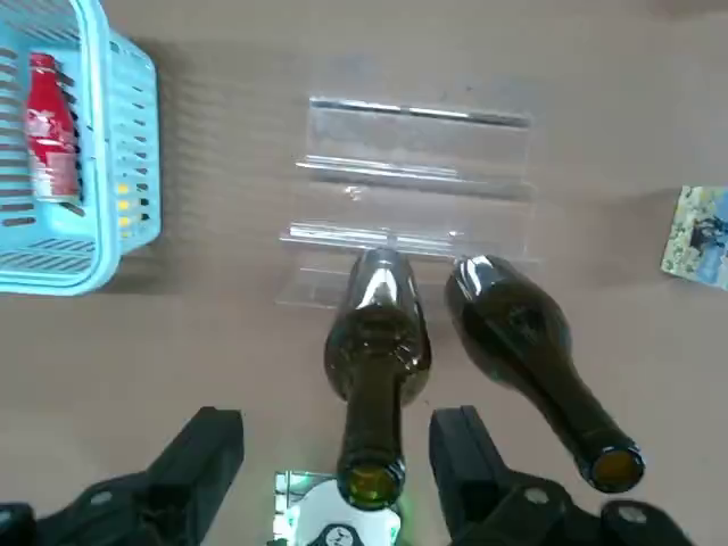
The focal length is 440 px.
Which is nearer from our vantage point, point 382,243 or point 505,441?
point 382,243

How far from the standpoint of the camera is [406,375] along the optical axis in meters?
0.261

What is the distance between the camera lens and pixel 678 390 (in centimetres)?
66.2

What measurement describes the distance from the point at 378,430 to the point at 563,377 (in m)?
0.133

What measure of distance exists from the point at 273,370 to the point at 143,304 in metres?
0.218

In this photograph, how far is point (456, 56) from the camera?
56.6 centimetres

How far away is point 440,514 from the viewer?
0.728 m

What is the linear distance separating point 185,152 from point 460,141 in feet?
1.232

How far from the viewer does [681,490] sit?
70.2cm

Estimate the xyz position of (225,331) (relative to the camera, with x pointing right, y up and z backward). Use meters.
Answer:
(-0.214, -0.081, -0.663)

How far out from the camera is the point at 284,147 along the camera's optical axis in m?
0.599

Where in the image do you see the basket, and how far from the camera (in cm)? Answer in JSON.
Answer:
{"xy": [124, 171], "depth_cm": 50.9}

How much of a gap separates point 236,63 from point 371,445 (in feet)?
1.829

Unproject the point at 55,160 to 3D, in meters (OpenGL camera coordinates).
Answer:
(-0.406, 0.152, -0.566)

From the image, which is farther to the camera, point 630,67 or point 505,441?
point 505,441

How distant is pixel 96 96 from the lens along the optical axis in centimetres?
42.3

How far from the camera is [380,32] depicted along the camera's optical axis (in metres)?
0.563

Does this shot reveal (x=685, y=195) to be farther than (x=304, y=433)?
No
